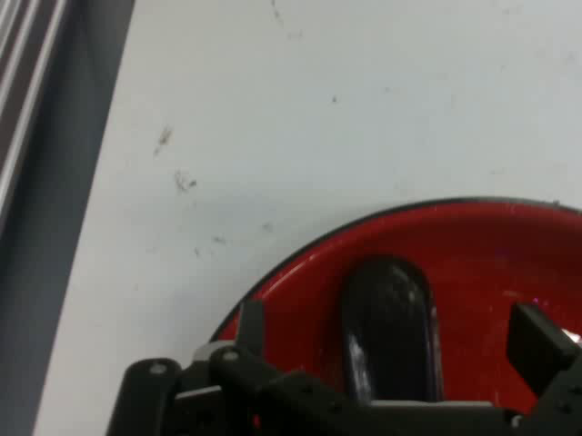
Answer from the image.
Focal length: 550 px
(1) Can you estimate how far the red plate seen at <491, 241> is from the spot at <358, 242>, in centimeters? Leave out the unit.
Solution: 5.7
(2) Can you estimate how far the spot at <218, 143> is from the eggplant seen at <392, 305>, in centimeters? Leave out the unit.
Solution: 15.9
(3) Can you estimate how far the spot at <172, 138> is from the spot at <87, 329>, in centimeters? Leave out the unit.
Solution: 12.1
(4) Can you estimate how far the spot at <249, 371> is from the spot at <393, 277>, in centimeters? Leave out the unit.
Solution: 11.1
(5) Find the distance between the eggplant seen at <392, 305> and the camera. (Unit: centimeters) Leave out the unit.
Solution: 21.4
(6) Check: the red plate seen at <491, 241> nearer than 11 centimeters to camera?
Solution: nope
